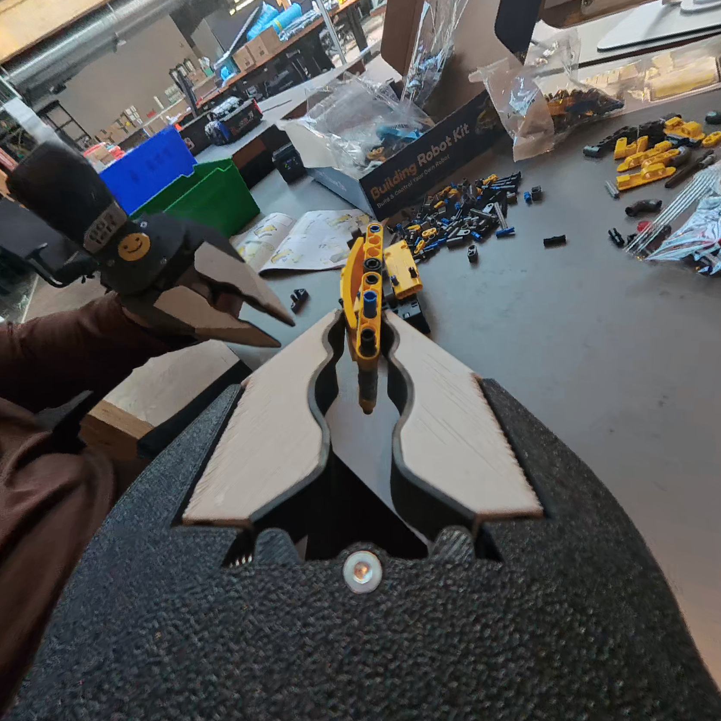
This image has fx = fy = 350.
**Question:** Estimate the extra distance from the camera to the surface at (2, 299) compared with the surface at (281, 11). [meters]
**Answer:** 1.57 metres

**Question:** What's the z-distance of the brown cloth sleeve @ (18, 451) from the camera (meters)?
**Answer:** 0.32 metres

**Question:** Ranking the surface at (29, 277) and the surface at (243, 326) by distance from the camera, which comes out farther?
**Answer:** the surface at (29, 277)

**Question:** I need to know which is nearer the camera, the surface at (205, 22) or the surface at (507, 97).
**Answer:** the surface at (507, 97)

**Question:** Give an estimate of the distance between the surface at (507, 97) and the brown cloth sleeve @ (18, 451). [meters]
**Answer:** 0.60 metres

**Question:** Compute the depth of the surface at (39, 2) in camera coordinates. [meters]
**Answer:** 4.51 metres

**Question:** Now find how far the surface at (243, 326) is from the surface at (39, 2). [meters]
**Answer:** 7.60 metres

